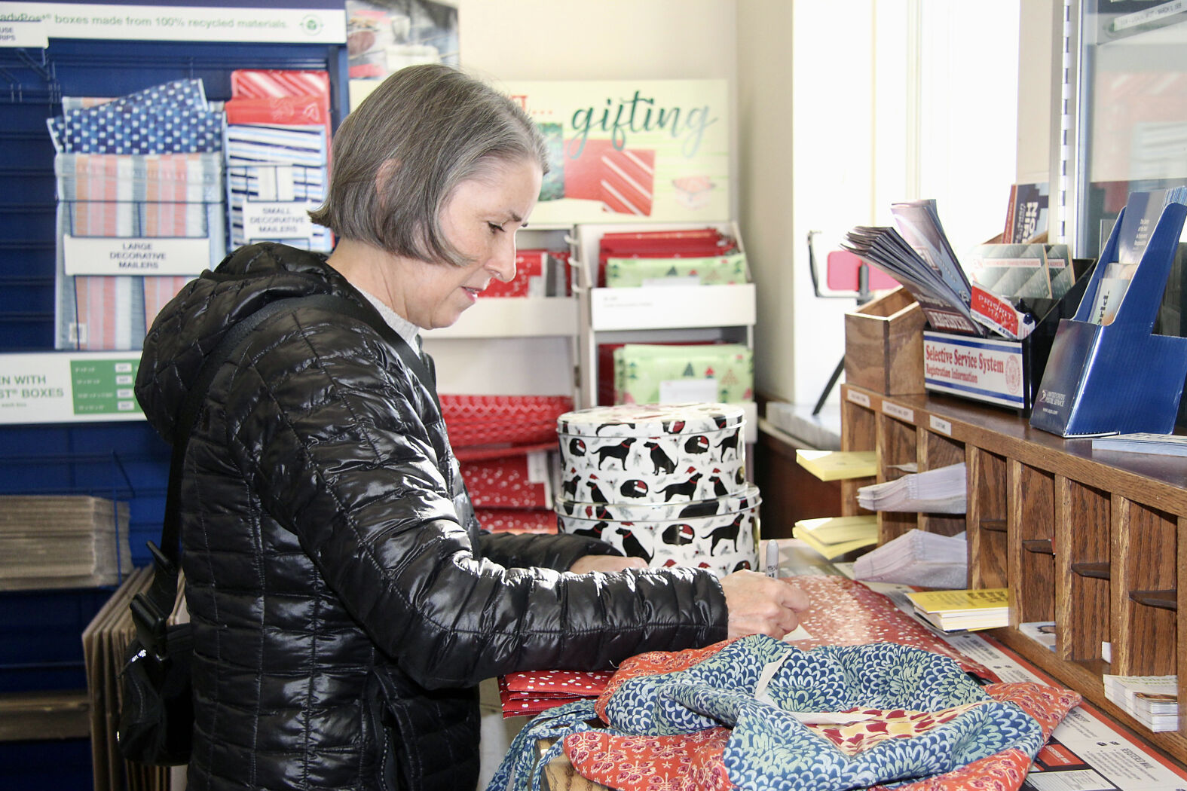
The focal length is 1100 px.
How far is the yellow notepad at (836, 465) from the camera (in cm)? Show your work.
Edges: (796, 461), (876, 463)
Physical size ≈ 15.1 cm
Size in the image = √((876 - 796)² + (463 - 461)²) = 80 px
Distance = focal length · physical size / size in the image = 1100 · 15.1 / 80 = 207.6 cm
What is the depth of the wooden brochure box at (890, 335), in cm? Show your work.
Edges: (899, 288), (899, 395)
Physical size ≈ 18.6 cm
Size in the image = 395 - 288 = 107 px
Distance = focal length · physical size / size in the image = 1100 · 18.6 / 107 = 191.2 cm
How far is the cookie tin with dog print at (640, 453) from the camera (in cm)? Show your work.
Edges: (561, 456), (744, 449)
Physical size ≈ 31.0 cm
Size in the image = √((744 - 561)² + (456 - 449)²) = 183 px
Distance = focal length · physical size / size in the image = 1100 · 31.0 / 183 = 186.3 cm
